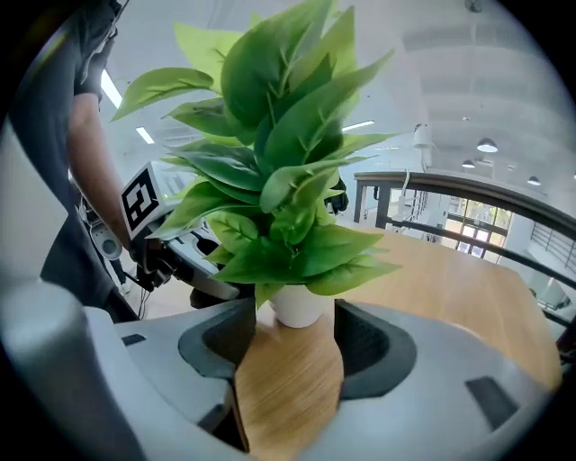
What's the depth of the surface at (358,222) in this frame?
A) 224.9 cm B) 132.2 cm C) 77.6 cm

C

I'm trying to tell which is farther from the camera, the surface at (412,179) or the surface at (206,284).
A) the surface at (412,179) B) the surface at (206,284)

A

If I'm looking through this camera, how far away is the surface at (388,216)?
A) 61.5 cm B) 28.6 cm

A

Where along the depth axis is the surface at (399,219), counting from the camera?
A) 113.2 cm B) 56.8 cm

B

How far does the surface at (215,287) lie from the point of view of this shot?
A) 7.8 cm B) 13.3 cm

B

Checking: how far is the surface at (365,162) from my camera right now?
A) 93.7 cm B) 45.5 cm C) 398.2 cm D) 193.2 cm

C

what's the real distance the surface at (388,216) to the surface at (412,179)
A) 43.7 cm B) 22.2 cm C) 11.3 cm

B

